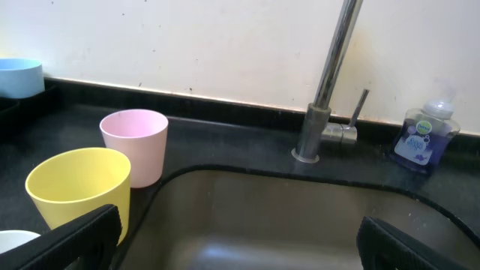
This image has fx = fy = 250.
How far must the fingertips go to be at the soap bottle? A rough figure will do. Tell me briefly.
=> Approximately 39 centimetres.
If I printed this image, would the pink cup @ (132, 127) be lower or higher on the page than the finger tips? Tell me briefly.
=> In the image, the pink cup @ (132, 127) appears higher than the finger tips.
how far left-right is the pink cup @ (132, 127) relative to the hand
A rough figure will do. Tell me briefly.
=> 14 centimetres left, approximately.
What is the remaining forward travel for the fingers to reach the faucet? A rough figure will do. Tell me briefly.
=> Looks like 24 centimetres.
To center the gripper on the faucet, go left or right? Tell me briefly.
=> Should be right.
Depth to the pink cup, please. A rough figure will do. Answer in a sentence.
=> It's 30 centimetres away.
